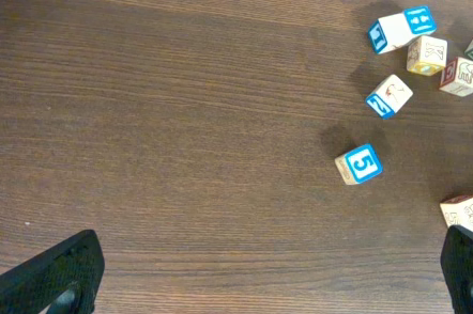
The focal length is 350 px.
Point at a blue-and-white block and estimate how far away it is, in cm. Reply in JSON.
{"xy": [392, 93], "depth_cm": 35.4}
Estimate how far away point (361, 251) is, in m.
0.345
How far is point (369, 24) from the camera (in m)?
0.403
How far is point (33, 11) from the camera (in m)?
0.352
